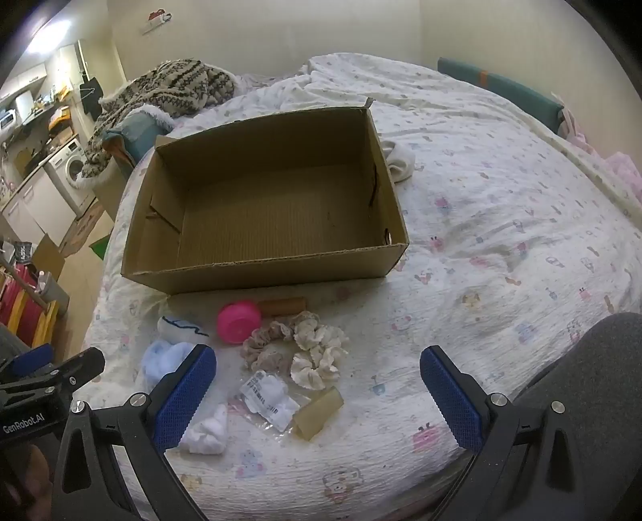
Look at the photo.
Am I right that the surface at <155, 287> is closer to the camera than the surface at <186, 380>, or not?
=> No.
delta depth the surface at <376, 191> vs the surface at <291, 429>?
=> 0.086 m.
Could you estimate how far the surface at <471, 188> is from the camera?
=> 0.334 m.
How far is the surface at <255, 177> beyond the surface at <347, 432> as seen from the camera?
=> 0.173 m.
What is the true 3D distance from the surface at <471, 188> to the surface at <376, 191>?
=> 0.211 m.
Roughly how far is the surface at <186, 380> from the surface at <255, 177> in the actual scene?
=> 0.322 m.
